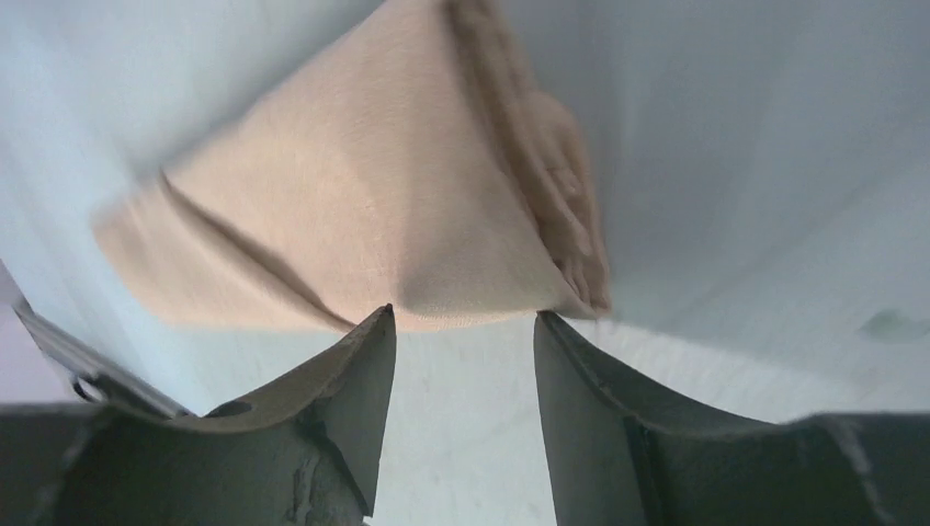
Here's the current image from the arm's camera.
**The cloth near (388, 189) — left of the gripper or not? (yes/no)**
Yes.

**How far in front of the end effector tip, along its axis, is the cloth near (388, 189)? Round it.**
About 3 cm.

